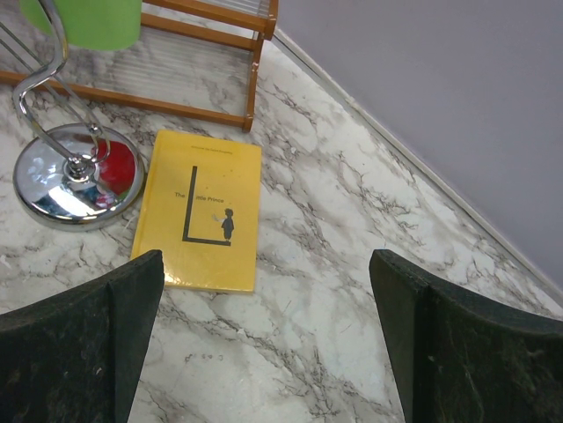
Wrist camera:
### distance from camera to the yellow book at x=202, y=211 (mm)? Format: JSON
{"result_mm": 447}

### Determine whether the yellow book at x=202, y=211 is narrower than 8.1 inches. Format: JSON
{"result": true}

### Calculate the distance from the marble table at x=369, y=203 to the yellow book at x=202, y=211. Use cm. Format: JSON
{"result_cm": 25.8}

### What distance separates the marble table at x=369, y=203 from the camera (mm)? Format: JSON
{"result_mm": 542}

